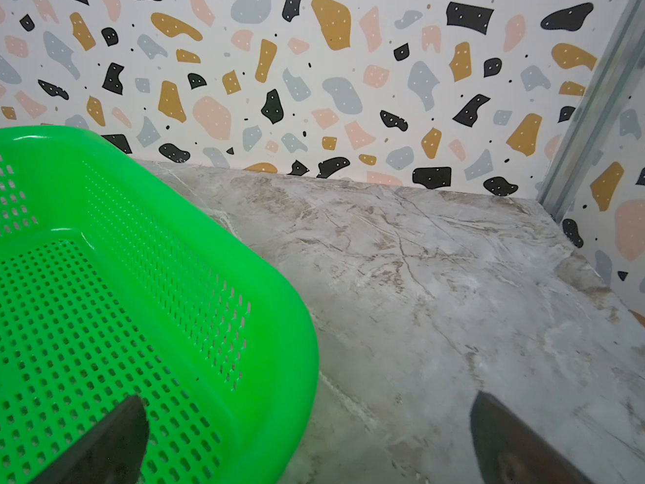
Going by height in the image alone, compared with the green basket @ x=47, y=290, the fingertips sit lower.
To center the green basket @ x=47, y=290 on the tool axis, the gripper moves 22 centimeters to the left and 8 centimeters down.
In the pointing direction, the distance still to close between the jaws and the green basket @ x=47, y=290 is 15 centimeters.
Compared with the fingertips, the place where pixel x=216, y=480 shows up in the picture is lower.
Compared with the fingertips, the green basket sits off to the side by 22 centimeters to the left.
